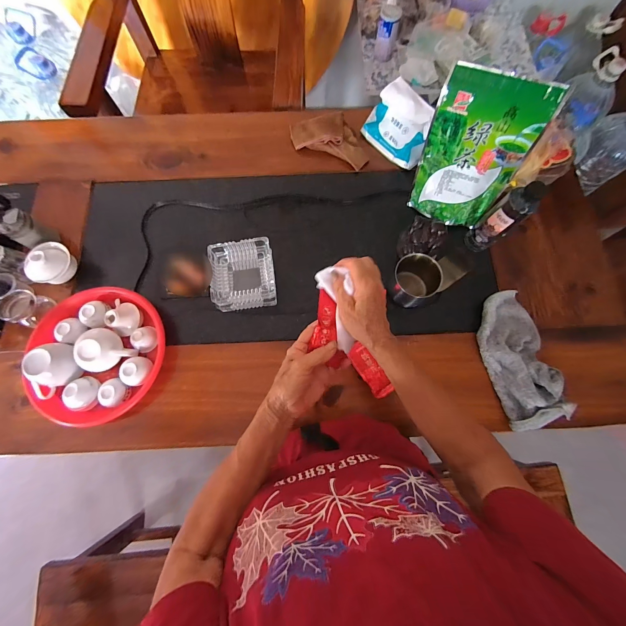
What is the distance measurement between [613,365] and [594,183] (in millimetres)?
1163

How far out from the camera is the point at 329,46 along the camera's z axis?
1.262m

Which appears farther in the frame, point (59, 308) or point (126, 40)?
point (126, 40)

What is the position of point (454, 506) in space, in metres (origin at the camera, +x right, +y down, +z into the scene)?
(0.128, 0.176, 0.262)

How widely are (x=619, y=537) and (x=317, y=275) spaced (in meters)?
1.571

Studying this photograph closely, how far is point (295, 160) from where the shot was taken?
2.235 ft

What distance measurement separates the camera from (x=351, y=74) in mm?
1379

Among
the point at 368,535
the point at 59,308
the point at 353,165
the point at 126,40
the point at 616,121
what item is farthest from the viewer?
the point at 126,40

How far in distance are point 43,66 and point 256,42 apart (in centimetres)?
85.5

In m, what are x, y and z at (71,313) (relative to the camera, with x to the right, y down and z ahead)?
(-0.485, 0.001, 0.578)

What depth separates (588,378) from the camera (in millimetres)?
636

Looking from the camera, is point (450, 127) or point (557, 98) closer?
point (557, 98)

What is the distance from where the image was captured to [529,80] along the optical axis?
1.408 feet

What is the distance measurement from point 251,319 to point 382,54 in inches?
40.37

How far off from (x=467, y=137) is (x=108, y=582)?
4.625 feet

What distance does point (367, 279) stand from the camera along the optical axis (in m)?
0.355

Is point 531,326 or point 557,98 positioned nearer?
point 557,98

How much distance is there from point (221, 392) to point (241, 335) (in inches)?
4.62

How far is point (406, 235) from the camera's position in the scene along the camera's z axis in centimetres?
61.5

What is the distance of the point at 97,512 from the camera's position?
1132 mm

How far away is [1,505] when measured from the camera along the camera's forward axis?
43.11 inches

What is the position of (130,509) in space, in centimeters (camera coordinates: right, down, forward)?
(-72.2, 77.7, 114.0)

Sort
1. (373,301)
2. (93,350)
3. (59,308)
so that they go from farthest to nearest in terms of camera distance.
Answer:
(59,308) → (93,350) → (373,301)
